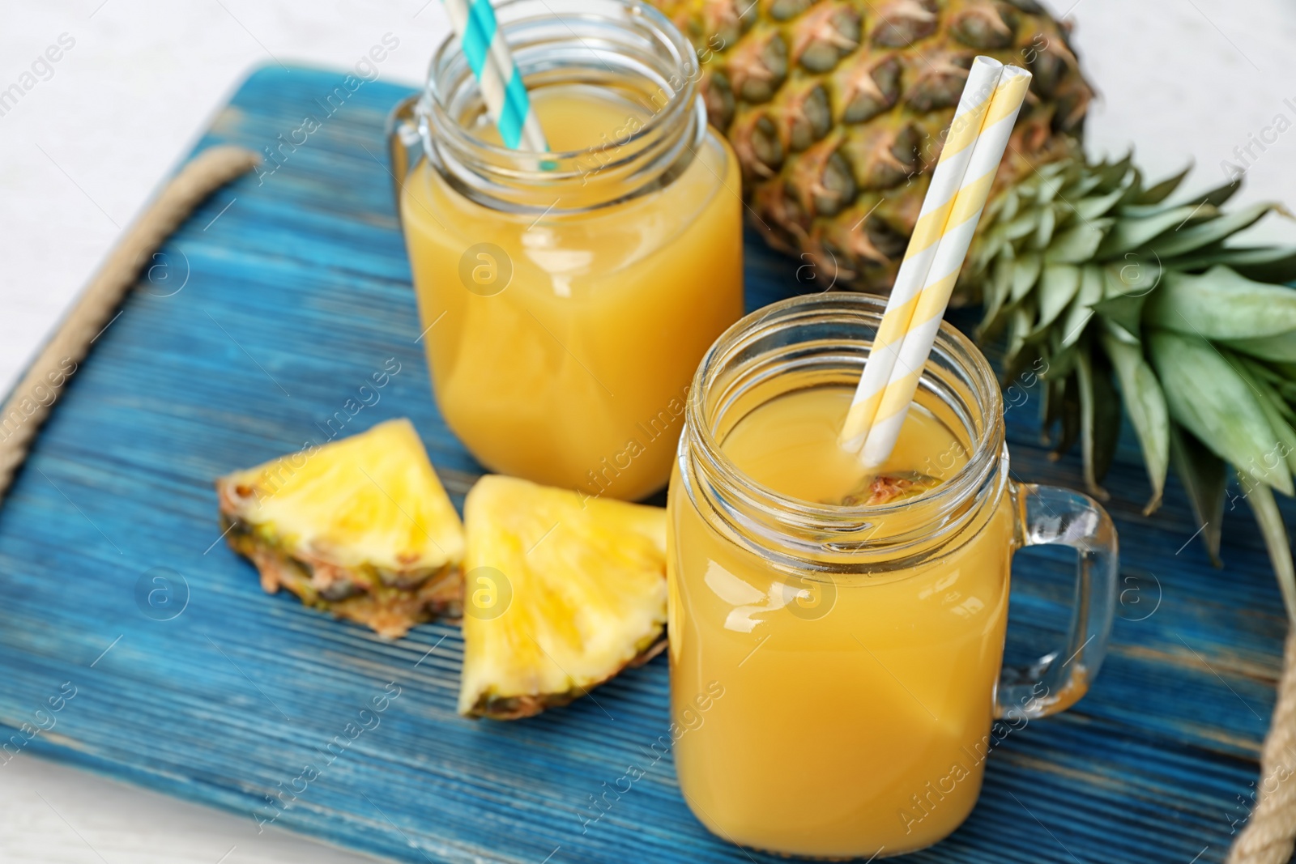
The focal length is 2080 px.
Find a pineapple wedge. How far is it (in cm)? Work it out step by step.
Pixel: (351, 530)
Endpoints: (217, 483), (458, 563)
Apparent span = sqrt((458 - 217)**2 + (563 - 483)**2) = 254 px
Physical span ~ 7.0 cm
Depth = focal length * physical span / apparent span = 2080 * 7.0 / 254 = 57.3 cm
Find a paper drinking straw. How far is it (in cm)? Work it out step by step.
Pixel: (945, 265)
Endpoints: (871, 462), (1019, 70)
Apparent span = sqrt((1019 - 871)**2 + (462 - 70)**2) = 419 px
Physical span ~ 8.9 cm
Depth = focal length * physical span / apparent span = 2080 * 8.9 / 419 = 44.2 cm
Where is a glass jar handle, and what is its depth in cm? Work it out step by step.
Pixel: (1089, 600)
Endpoints: (1053, 712), (1076, 494)
Apparent span = sqrt((1076 - 1053)**2 + (712 - 494)**2) = 219 px
Physical span ~ 5.3 cm
Depth = focal length * physical span / apparent span = 2080 * 5.3 / 219 = 50.3 cm
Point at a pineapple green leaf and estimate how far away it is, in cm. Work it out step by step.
Pixel: (1144, 410)
Endpoints: (1112, 334), (1160, 504)
Apparent span = sqrt((1160 - 1112)**2 + (504 - 334)**2) = 177 px
Physical span ~ 4.7 cm
Depth = focal length * physical span / apparent span = 2080 * 4.7 / 177 = 55.2 cm
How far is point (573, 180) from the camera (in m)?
0.523
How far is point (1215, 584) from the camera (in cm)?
57.1
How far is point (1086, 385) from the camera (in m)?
0.559
